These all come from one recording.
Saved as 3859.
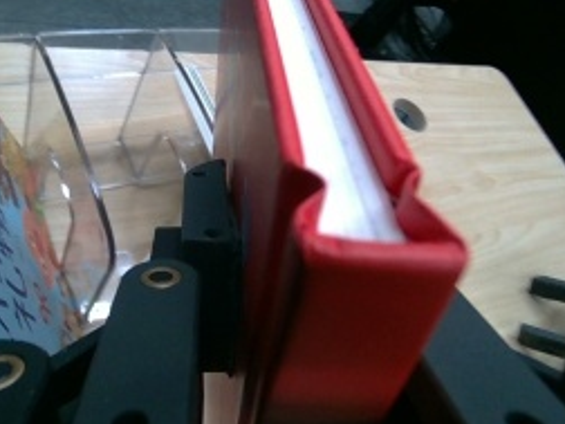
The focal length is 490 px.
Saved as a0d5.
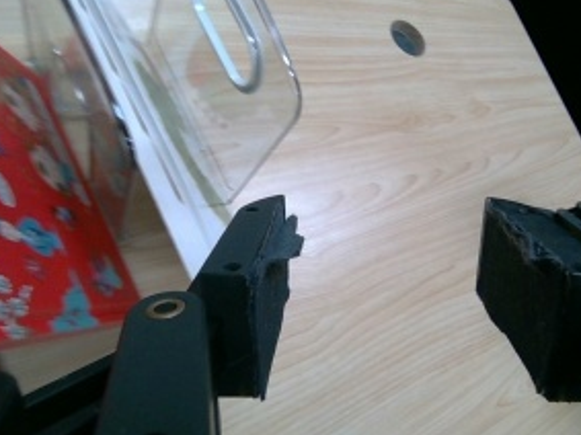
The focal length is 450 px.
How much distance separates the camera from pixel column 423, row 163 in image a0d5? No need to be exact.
0.44 m, roughly.

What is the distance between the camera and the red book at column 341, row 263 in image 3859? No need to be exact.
Somewhere near 0.05 m.

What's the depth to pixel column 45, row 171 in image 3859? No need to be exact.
I'd say 0.34 m.

